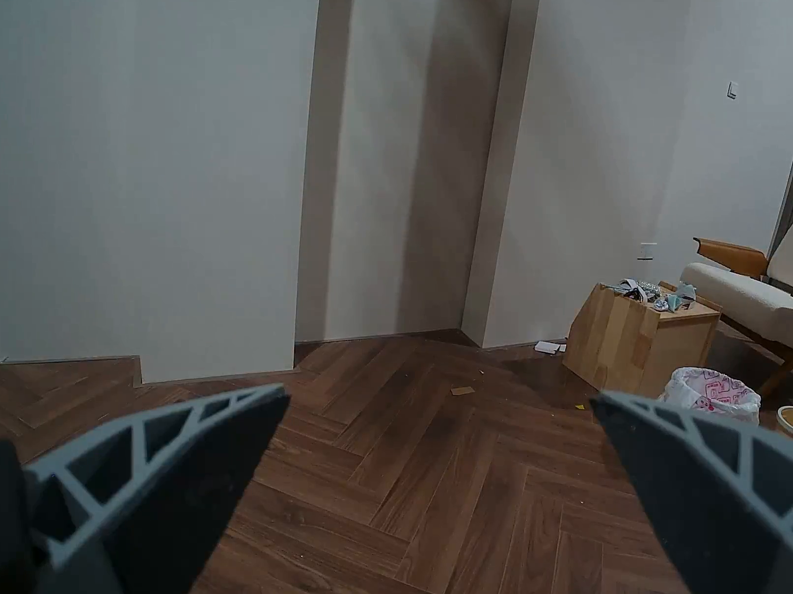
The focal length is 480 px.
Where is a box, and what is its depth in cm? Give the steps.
Location: (625, 343)
Endpoints: (569, 331), (706, 354)
Apparent size = √((706 - 569)² + (354 - 331)²) = 139 px
Real size ≈ 52.8 cm
Depth = focal length · real size / apparent size = 480 · 52.8 / 139 = 182.3 cm
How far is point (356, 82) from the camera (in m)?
1.664
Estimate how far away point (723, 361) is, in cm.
221.1
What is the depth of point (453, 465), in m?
1.286
